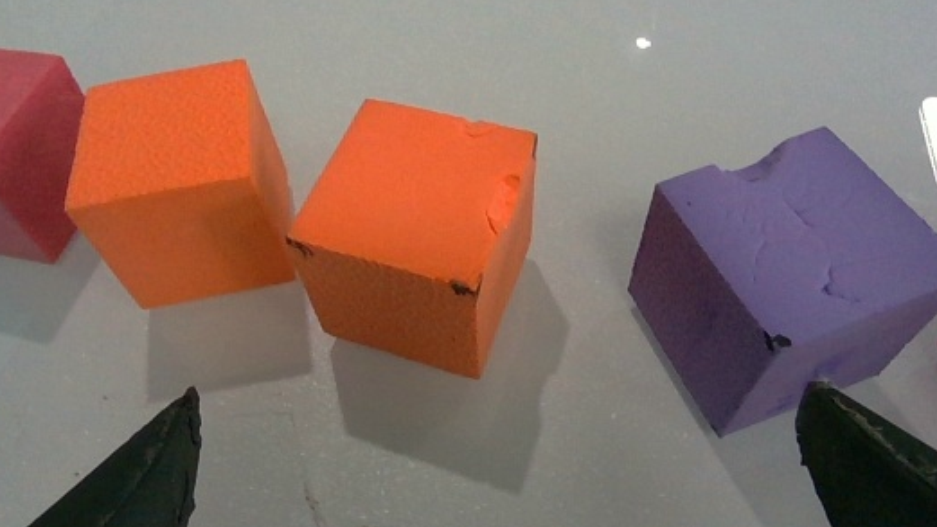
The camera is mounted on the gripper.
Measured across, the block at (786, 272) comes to 8.3 cm.
